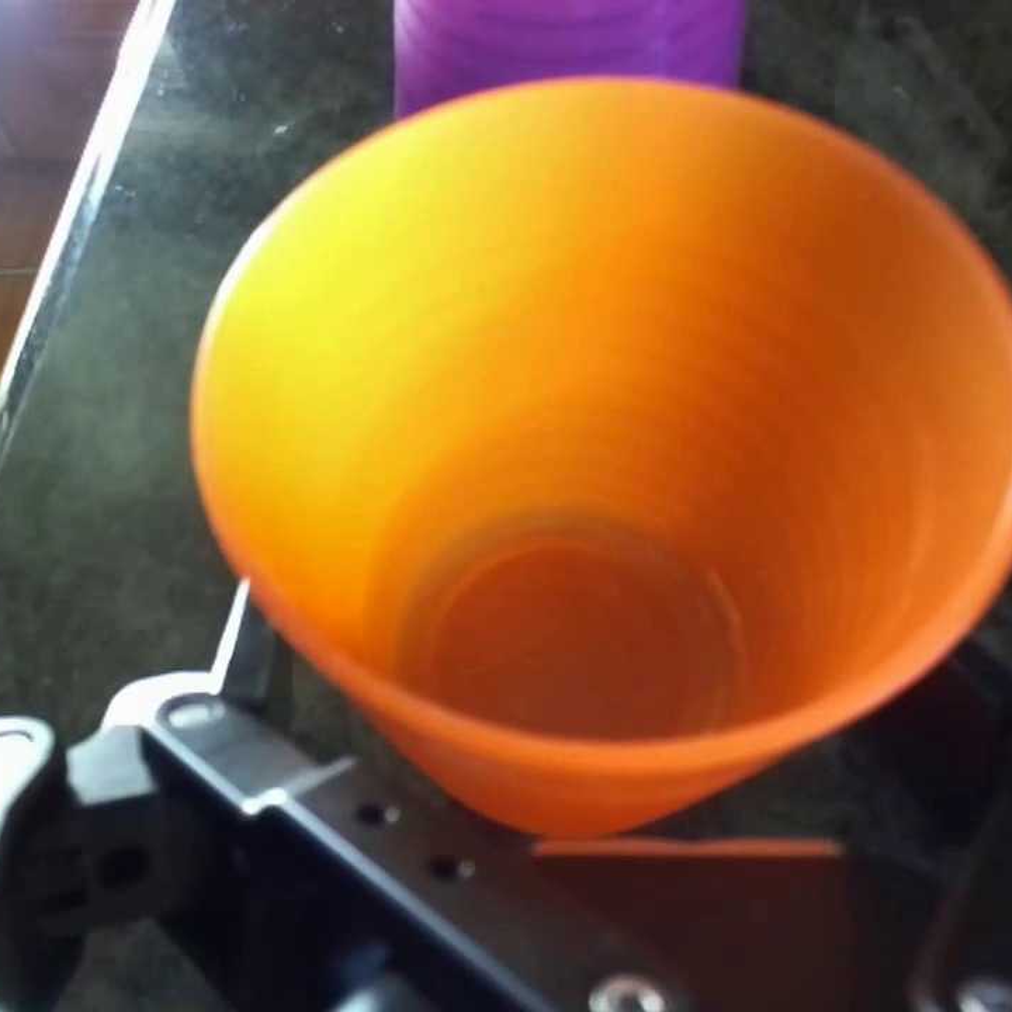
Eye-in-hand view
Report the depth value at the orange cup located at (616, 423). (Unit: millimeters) It's 157 millimeters away.
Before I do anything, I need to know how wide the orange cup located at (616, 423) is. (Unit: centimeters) Around 7.4 centimeters across.
